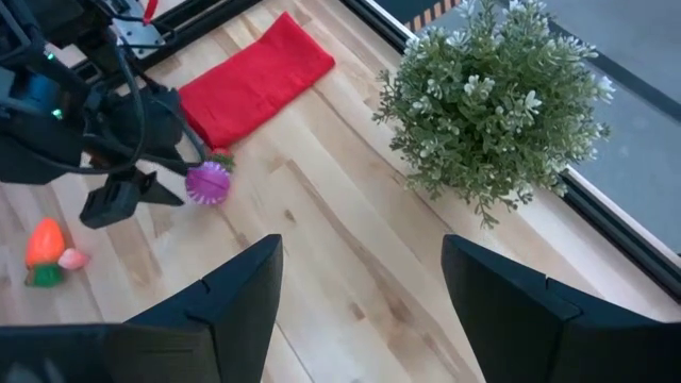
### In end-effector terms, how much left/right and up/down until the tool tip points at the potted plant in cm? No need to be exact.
right by 9 cm / up by 3 cm

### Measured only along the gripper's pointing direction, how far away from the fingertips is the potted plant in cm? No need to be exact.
16 cm

